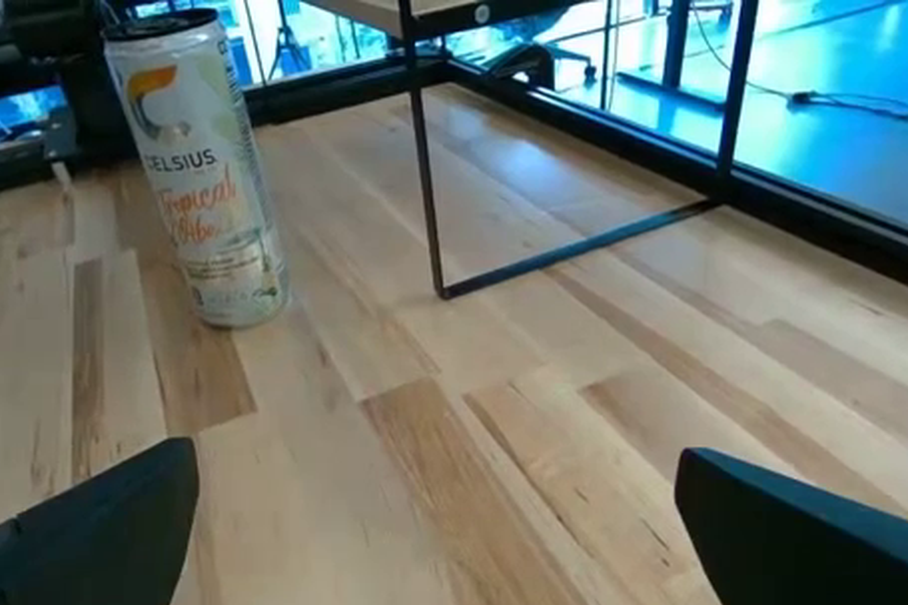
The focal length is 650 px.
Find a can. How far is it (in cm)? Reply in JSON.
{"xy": [168, 58], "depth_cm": 28.2}
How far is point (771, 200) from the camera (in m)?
0.384
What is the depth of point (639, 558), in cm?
22.2
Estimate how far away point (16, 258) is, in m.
0.493
